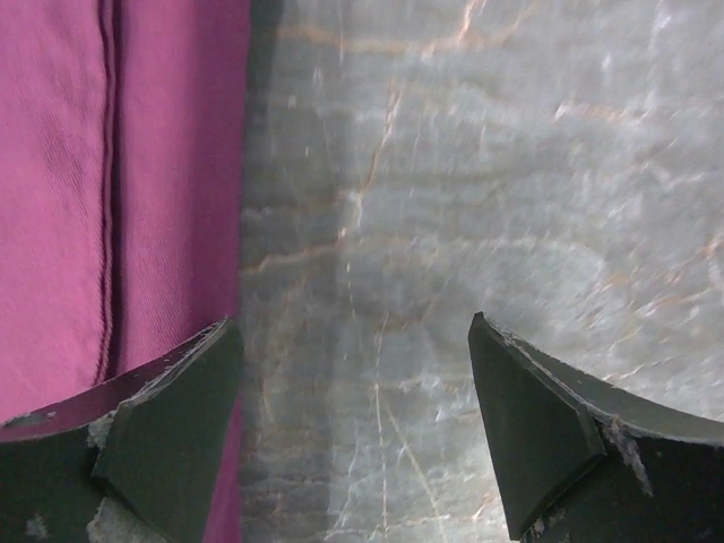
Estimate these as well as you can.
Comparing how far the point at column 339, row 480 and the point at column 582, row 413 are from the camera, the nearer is the point at column 582, row 413.
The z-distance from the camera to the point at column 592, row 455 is 7 centimetres.
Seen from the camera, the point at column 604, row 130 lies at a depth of 20 centimetres.
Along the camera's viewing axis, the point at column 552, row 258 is 20 centimetres out.
